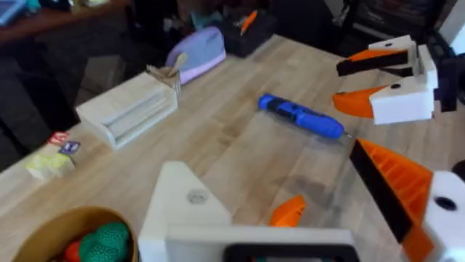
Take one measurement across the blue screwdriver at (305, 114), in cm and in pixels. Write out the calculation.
True size ≈ 4.5 cm
Opposite edges: (300, 126), (308, 108)
Size in pixels = √((308 - 300)² + (126 - 108)²) = 20 px
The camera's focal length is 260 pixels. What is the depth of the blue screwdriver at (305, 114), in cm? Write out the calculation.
Depth = focal length · true size / size in pixels = 260 · 4.5 / 20 = 58.5 cm
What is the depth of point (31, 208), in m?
0.456
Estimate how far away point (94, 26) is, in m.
2.728
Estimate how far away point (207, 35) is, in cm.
72.9
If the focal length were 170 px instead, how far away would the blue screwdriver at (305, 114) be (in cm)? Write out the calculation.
Depth = focal length · true size / size in pixels = 170 · 4.5 / 20 = 38.2 cm
